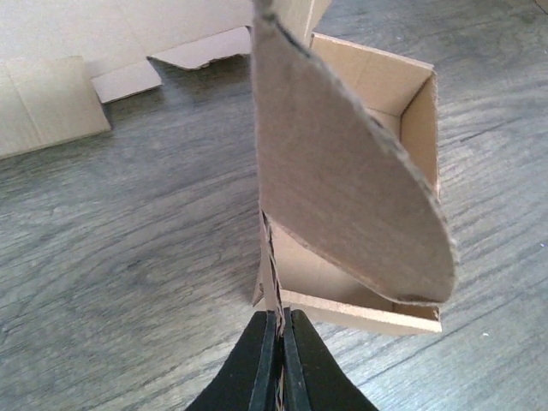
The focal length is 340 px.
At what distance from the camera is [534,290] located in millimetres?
242

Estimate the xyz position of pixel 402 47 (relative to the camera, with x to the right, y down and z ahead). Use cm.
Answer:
(11.8, -15.2, 31.4)

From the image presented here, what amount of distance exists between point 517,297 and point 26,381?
31.5 cm

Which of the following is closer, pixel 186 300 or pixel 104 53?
pixel 186 300

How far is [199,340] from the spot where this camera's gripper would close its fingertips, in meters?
0.121

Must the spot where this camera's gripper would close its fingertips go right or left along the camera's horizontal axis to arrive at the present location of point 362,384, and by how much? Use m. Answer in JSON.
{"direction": "right", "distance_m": 0.051}

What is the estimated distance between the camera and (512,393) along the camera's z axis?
0.213 metres

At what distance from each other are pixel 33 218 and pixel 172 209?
0.280 ft

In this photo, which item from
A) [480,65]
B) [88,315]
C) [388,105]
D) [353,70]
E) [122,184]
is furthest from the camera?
[480,65]

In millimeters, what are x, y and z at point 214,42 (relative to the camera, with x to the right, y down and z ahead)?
(-51, -135, 271)

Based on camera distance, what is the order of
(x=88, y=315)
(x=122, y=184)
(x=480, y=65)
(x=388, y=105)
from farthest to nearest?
(x=480, y=65)
(x=388, y=105)
(x=122, y=184)
(x=88, y=315)

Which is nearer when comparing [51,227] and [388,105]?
[51,227]

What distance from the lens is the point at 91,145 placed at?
0.234 metres

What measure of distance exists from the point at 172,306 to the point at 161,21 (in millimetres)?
234

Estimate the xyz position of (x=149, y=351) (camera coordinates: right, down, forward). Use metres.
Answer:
(-0.074, 0.083, 0.192)

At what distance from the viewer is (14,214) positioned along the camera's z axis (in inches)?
8.23

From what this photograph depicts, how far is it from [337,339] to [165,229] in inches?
5.14

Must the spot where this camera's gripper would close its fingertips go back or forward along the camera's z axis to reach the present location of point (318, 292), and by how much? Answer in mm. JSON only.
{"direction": "forward", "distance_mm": 120}

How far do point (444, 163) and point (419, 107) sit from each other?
0.056 meters

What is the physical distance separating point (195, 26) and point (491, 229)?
0.955 ft

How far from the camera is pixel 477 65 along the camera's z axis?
0.320m

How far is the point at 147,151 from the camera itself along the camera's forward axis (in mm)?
238

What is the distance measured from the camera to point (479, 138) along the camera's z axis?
28.7 cm

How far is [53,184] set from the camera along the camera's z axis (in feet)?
0.721

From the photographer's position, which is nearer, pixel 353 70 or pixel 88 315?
pixel 88 315

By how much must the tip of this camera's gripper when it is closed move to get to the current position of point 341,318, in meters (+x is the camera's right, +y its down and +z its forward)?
(0.035, 0.027, 0.092)

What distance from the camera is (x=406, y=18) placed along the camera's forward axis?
12.99 inches
